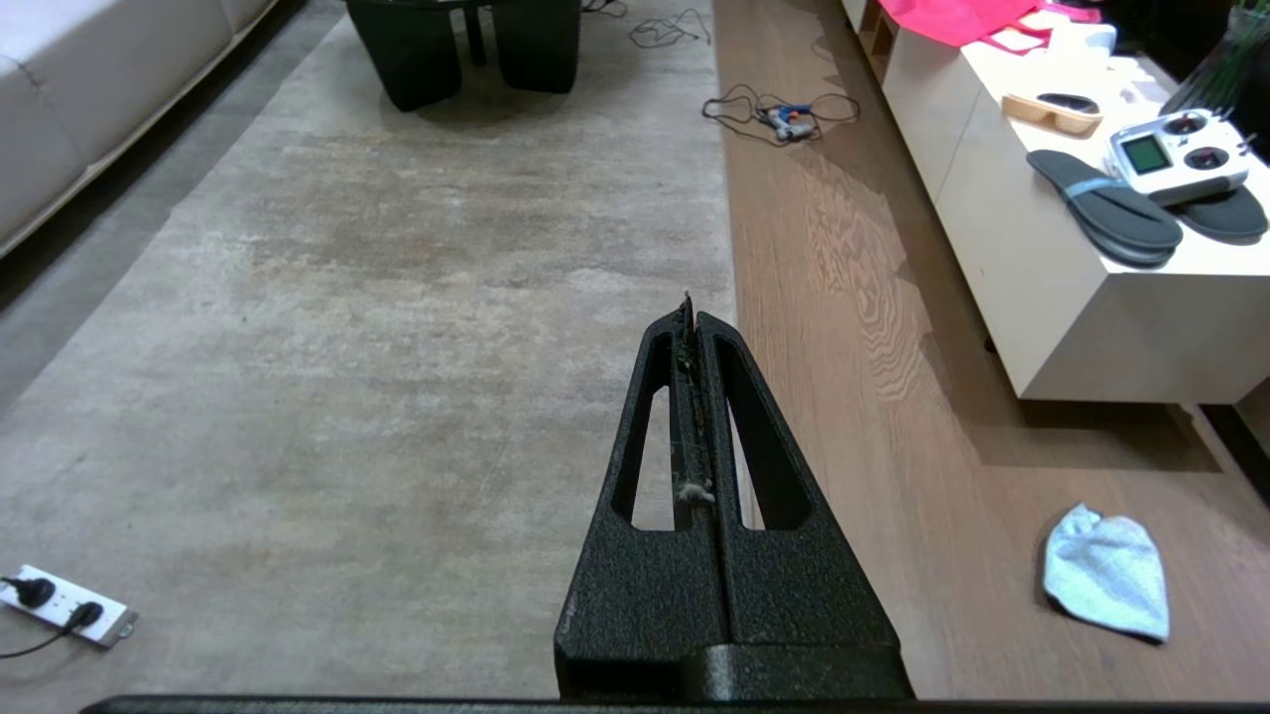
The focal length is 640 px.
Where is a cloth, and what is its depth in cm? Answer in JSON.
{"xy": [1106, 569], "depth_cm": 99.5}
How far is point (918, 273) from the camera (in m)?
1.49
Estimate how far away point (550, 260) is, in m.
1.52
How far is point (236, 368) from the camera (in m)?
1.30
